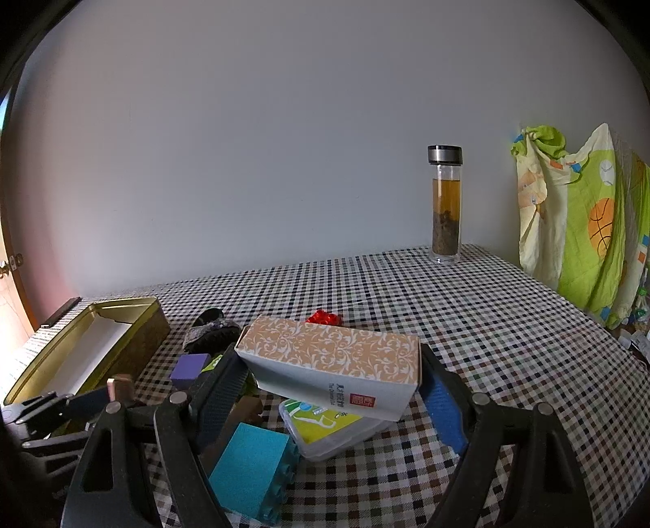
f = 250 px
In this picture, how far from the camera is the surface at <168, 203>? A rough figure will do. 40 centimetres
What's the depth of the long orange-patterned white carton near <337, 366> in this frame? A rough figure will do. 9 centimetres
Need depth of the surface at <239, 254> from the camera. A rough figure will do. 47 centimetres
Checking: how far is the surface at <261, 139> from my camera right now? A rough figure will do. 38 centimetres
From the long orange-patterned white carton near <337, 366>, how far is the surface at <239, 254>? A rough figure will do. 43 centimetres
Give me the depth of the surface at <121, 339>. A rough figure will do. 20 centimetres
